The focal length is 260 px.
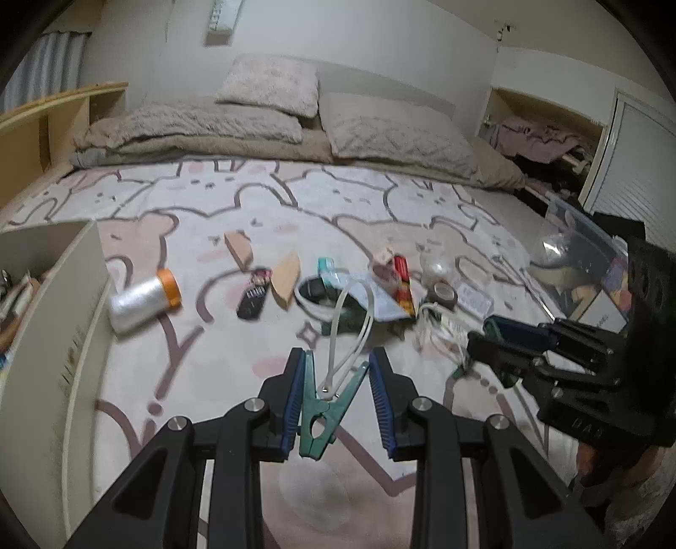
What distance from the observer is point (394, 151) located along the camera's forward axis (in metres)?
0.822

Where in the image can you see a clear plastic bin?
(583, 241)

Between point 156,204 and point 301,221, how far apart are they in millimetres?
311

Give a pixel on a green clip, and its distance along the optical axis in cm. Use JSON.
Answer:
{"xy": [323, 412], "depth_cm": 10.4}

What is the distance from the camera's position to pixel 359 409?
208mm

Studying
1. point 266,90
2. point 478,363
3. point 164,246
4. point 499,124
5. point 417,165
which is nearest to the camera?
point 478,363

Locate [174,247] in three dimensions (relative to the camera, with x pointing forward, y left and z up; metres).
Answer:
(0.336, 0.243, 0.065)

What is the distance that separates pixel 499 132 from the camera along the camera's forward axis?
3.528 ft

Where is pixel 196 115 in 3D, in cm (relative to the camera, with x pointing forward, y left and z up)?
(59.6, 43.9, 55.1)

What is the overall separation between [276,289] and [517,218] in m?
0.964

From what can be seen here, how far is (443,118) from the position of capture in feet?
3.141

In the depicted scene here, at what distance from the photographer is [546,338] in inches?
5.32

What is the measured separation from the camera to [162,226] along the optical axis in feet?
1.206

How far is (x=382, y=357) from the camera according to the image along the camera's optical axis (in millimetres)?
110

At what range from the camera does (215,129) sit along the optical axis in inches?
24.79

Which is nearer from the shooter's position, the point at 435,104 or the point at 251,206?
the point at 251,206

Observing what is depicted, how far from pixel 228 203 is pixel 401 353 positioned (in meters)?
0.410

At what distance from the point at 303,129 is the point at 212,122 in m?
0.343

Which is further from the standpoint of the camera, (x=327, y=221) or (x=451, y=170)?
(x=451, y=170)
